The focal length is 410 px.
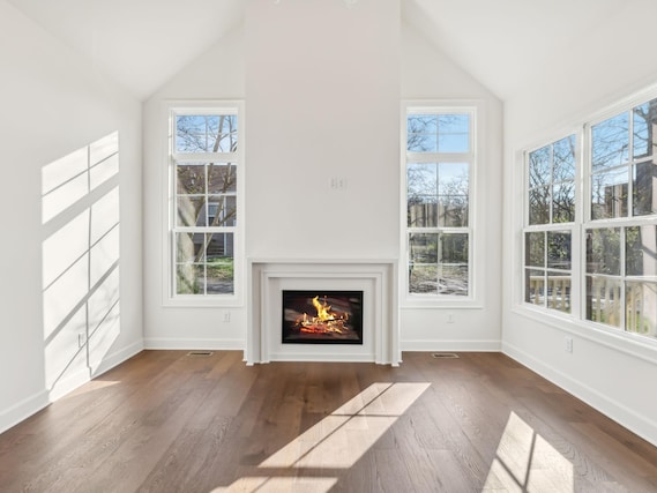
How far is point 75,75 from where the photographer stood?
3365 mm

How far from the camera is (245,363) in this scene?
4.10m

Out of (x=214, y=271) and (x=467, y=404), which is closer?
(x=467, y=404)

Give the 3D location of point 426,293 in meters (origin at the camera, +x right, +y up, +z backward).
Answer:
(1.11, -0.54, -4.74)

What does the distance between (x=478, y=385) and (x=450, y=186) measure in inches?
87.9

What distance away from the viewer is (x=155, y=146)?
4608 millimetres

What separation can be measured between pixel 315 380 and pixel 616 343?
225 centimetres

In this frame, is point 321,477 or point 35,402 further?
point 35,402

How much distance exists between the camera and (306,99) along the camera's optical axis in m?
4.21

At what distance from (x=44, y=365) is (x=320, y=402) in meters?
2.05

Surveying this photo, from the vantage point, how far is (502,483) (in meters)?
2.06

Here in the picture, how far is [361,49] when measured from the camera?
4.21 meters

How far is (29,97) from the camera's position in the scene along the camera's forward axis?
9.25 ft

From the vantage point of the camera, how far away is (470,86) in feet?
15.3

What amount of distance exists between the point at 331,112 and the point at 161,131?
77.9 inches

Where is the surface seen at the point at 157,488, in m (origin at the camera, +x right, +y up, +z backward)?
(-0.82, -1.17, -1.95)

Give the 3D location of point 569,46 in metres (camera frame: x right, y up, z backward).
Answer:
(1.96, 1.63, -3.43)

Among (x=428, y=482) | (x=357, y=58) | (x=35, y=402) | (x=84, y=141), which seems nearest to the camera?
(x=428, y=482)

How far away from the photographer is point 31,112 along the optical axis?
2836 mm

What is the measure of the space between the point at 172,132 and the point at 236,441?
11.8ft

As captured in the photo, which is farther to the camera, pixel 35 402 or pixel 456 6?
pixel 456 6

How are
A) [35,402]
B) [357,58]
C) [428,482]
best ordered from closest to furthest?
1. [428,482]
2. [35,402]
3. [357,58]

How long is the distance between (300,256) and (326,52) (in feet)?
6.90
